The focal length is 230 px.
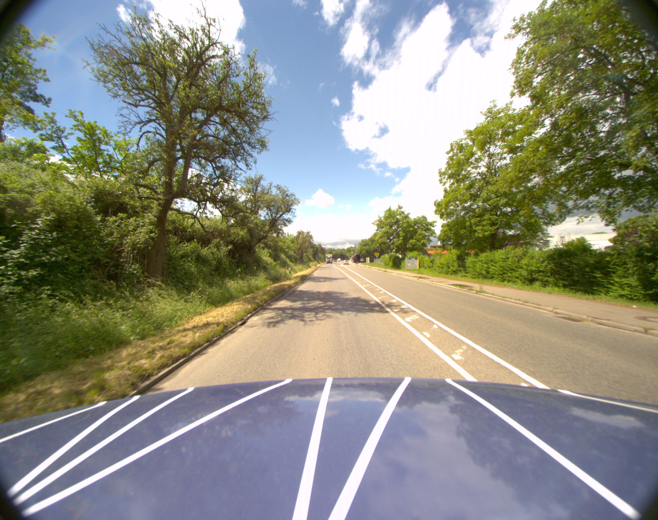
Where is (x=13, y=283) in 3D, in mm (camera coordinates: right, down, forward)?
(-7178, 475, 5230)

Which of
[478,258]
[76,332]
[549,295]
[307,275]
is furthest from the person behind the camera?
[307,275]

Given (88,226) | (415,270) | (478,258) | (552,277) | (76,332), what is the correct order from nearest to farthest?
(76,332)
(88,226)
(552,277)
(478,258)
(415,270)

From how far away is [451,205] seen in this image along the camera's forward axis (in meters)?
17.3

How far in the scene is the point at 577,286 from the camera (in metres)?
10.0

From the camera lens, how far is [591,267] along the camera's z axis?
8995 mm

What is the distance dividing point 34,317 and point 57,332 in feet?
2.69

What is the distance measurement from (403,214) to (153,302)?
33.8 m

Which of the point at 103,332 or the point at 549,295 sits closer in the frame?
the point at 103,332

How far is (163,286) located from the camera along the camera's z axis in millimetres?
9253

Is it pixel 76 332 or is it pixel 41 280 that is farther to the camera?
pixel 41 280

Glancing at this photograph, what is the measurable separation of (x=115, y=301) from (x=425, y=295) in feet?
37.1

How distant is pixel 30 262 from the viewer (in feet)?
18.5

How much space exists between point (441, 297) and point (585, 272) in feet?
18.0

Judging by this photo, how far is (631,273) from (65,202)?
55.9ft

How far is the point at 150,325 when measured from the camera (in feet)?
19.5

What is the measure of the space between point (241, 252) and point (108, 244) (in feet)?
30.7

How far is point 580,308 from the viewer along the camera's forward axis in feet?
23.7

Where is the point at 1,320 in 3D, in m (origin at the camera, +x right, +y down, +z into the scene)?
(-5.70, 1.00, 4.00)

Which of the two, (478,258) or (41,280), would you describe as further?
(478,258)

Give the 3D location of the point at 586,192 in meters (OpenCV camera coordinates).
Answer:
(11.31, -3.09, 10.22)

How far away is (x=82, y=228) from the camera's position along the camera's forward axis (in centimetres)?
678

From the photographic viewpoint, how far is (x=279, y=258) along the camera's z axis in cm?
3018
